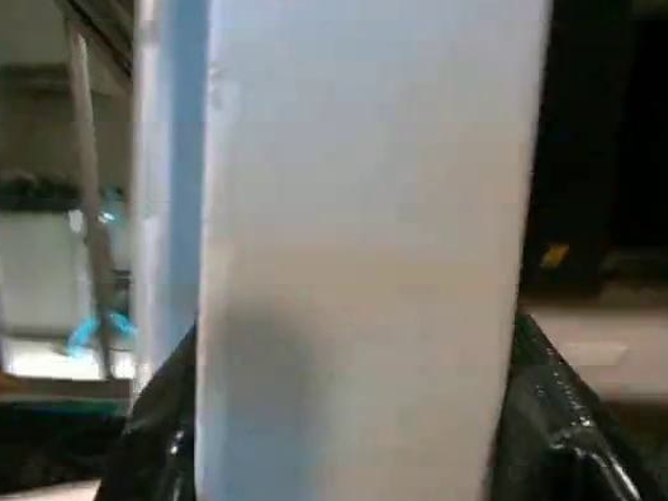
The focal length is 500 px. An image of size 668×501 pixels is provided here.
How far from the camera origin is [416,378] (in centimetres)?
7.4

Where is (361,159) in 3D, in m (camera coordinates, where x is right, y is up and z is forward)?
(0.004, 0.012, 0.068)

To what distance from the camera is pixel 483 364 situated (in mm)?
74

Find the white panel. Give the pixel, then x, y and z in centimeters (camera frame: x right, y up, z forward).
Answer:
(366, 220), at (0.4, 0.4, 7.0)

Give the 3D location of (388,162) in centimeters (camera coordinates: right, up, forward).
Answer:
(0.7, 1.2, 6.9)

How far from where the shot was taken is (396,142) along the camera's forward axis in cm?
6.9

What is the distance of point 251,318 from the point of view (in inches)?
2.76

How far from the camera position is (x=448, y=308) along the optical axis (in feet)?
0.239

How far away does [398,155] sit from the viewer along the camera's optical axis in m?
0.069

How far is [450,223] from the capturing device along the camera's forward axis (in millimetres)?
70

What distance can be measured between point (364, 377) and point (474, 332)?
1.7 cm

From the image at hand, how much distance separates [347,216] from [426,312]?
18 mm

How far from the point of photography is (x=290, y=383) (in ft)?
0.236
